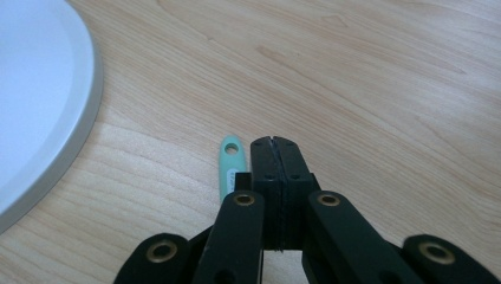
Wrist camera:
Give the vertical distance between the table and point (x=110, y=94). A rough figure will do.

0 in

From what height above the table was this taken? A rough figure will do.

5 in

